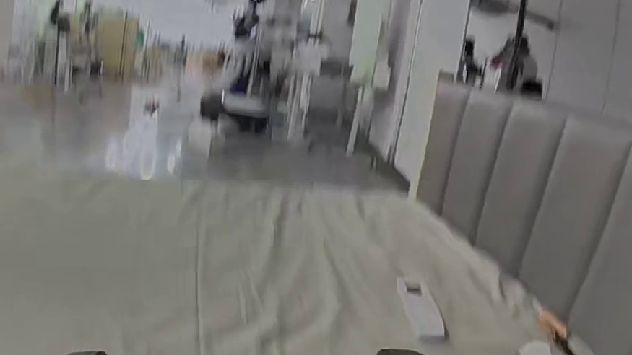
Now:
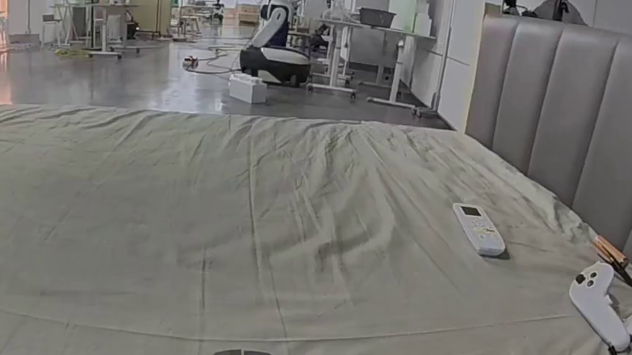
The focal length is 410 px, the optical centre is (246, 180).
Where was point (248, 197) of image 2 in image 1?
[194, 277]
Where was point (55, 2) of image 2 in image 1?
[22, 35]
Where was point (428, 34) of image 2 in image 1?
[387, 84]
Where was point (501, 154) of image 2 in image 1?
[450, 222]
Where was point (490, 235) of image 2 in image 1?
[430, 316]
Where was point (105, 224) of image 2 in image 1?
[54, 304]
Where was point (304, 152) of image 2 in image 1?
[254, 225]
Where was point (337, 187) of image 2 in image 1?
[283, 265]
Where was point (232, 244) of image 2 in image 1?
[176, 331]
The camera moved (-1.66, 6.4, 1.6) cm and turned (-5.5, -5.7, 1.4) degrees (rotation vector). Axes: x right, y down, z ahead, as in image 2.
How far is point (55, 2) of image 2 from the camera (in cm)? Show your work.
Match in image 1: (22, 35)
Lens distortion: too large to triangulate
Estimated depth ~ 607.5 cm
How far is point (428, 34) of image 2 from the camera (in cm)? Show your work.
Match in image 1: (387, 84)
Lens distortion: too large to triangulate
Estimated depth ~ 337.5 cm
